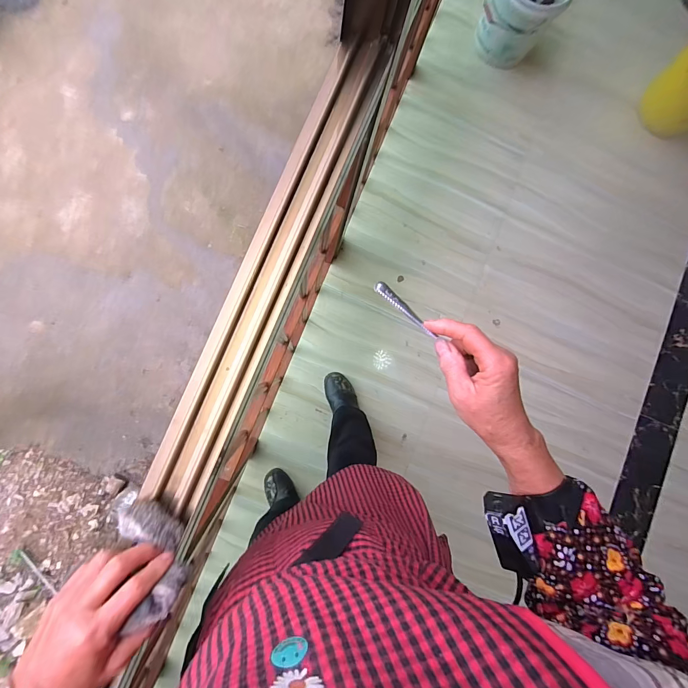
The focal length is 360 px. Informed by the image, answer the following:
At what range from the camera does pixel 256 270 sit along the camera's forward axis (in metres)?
0.434

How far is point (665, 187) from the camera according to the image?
56.84 inches

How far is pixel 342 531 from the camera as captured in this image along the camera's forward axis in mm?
445

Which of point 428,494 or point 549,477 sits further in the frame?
point 428,494

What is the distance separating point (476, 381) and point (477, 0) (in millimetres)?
1847

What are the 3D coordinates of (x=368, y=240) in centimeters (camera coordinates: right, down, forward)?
(9.4, -39.3, 138.2)

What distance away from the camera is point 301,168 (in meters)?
0.452

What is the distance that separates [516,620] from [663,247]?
1856 millimetres

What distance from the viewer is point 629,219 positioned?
1.469 metres

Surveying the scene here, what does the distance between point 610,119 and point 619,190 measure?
0.297 metres

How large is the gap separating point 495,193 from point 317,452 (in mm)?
1170

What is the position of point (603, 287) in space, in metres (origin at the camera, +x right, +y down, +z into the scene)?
(1.061, -0.230, 1.493)

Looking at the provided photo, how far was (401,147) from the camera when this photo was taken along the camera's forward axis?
1391mm

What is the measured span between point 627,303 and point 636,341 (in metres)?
0.160

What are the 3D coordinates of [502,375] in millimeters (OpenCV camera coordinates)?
(138, 27, 319)

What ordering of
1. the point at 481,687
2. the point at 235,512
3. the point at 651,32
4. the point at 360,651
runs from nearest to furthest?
the point at 481,687 < the point at 360,651 < the point at 235,512 < the point at 651,32

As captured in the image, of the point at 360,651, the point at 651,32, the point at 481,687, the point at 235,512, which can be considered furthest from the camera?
the point at 651,32

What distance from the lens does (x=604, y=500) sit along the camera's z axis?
1.434 meters

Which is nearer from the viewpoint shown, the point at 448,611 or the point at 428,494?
the point at 448,611

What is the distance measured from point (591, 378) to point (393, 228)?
1.020 m

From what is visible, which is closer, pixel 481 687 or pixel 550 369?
pixel 481 687

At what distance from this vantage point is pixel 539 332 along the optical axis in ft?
4.990

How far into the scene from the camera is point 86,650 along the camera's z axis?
11.55 inches
